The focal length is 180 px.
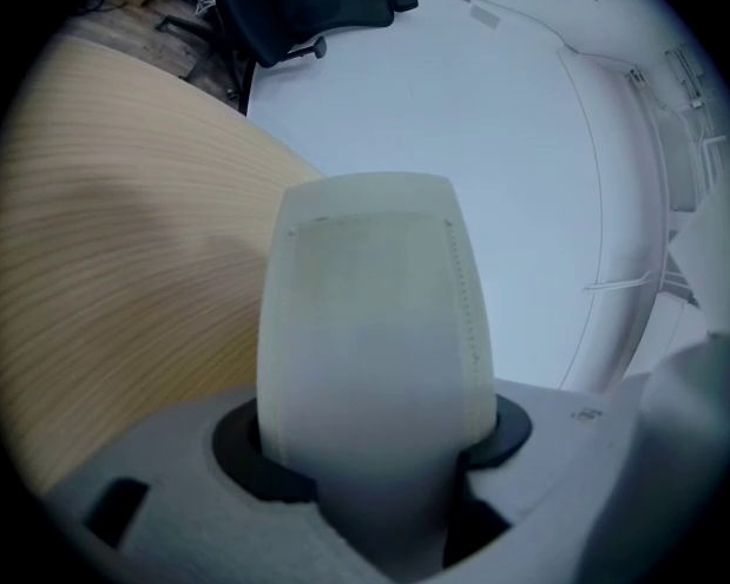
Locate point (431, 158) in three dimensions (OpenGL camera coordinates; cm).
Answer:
(29.6, 60.5, -65.9)

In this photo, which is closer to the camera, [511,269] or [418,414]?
[418,414]

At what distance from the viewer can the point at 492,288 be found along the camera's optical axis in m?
0.78

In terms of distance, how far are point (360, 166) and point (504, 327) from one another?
111.2 centimetres

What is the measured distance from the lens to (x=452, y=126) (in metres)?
0.59

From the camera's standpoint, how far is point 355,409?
6.6 cm

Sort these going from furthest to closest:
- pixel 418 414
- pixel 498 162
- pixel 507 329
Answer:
pixel 507 329
pixel 498 162
pixel 418 414

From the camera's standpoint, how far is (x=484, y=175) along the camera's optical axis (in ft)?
2.08

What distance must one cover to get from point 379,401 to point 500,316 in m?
1.04

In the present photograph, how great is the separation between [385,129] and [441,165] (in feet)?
1.04

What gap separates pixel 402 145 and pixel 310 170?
0.68 m

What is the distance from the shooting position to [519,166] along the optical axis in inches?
22.61

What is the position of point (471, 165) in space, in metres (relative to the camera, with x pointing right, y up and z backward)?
(0.484, 0.579, -0.632)

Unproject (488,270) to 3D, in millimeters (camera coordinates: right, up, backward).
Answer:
(603, 100, -757)

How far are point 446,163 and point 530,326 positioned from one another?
986 millimetres

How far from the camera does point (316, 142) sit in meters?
0.69

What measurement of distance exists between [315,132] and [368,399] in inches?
41.50

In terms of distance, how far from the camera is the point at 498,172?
0.61m

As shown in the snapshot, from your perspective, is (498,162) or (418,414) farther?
(498,162)

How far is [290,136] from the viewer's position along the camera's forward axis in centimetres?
69.6

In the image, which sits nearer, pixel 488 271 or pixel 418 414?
pixel 418 414

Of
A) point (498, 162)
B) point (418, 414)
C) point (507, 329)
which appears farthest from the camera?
point (507, 329)

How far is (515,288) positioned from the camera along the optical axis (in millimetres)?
750
